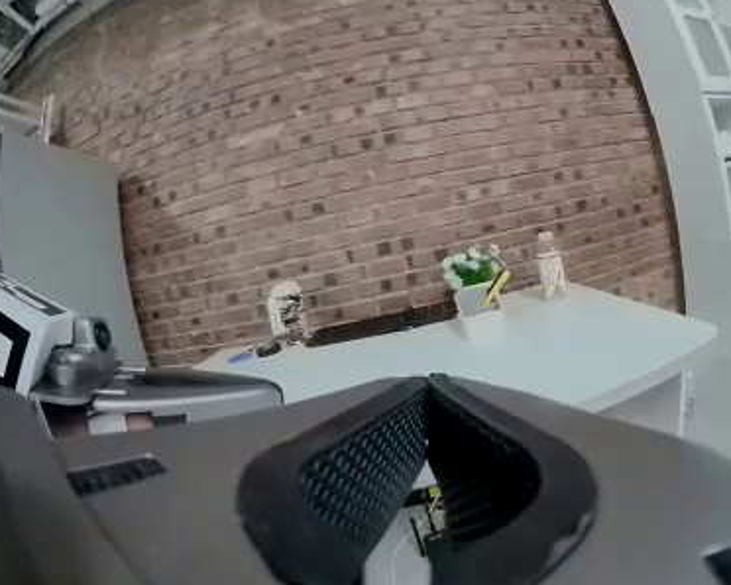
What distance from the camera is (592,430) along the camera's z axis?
0.205 feet

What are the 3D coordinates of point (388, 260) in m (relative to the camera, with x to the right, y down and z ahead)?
(0.070, -0.102, 0.950)

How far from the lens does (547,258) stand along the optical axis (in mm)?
660

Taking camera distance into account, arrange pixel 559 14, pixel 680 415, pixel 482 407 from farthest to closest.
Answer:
pixel 559 14
pixel 680 415
pixel 482 407

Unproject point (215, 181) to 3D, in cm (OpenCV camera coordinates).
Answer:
(-54.1, -36.6, 97.8)

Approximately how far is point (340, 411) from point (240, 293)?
3.416 ft

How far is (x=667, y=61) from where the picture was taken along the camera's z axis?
1.586 feet

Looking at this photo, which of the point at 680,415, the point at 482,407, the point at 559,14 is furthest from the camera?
the point at 559,14

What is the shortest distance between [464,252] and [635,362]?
63.4 centimetres

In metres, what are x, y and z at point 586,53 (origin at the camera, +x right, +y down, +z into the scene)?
(0.814, -0.895, 0.695)

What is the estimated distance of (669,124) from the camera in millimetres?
598

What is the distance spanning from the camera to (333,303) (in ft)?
3.28

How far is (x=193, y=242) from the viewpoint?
1030 millimetres

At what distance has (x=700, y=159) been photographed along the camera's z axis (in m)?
0.53

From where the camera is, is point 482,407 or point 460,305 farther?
point 460,305

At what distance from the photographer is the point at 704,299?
2.198 feet

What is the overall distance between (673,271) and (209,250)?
70.57 inches

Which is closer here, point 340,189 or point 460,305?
point 460,305

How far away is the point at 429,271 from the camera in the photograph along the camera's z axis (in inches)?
37.00

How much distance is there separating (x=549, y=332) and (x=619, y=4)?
1315mm

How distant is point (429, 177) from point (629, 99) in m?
0.91

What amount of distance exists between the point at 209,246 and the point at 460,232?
2.845 ft

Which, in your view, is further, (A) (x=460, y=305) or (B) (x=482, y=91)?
(B) (x=482, y=91)
